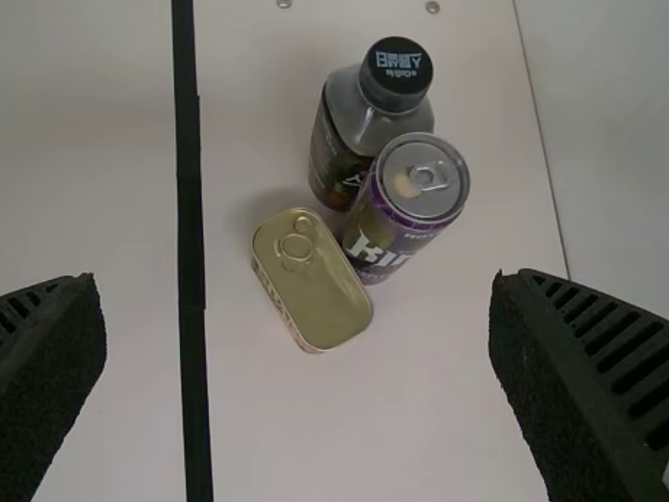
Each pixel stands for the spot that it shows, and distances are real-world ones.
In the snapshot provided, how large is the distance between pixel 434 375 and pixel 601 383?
1.225ft

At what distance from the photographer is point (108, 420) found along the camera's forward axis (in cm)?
39.4

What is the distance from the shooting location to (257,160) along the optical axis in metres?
0.47

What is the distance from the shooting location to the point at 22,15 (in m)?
0.47

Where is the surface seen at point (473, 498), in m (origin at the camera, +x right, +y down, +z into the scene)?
(0.104, 0.184, 0.421)

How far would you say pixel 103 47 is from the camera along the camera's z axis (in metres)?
0.47

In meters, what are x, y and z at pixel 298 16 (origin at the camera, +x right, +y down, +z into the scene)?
(-0.032, -0.209, 0.509)

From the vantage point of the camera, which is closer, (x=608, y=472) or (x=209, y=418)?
(x=608, y=472)

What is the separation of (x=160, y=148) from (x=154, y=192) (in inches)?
1.47

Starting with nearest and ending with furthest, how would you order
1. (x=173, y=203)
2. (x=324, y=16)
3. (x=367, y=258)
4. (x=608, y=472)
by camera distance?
1. (x=608, y=472)
2. (x=367, y=258)
3. (x=173, y=203)
4. (x=324, y=16)

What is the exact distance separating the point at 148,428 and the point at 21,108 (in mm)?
267

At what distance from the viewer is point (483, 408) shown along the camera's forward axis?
1.448 feet

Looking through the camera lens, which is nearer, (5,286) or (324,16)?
(5,286)

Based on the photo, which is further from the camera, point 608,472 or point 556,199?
point 556,199

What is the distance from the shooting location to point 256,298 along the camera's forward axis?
1.426 feet

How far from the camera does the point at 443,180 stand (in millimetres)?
318

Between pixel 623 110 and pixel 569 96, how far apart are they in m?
0.07

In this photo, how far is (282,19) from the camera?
0.51m

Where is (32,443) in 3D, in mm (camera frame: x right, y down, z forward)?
(-43, 27, 80)

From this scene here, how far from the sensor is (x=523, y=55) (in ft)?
1.77

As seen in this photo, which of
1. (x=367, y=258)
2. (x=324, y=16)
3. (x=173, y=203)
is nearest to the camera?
(x=367, y=258)

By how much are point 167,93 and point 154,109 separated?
0.02 meters

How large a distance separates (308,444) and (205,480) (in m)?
0.07
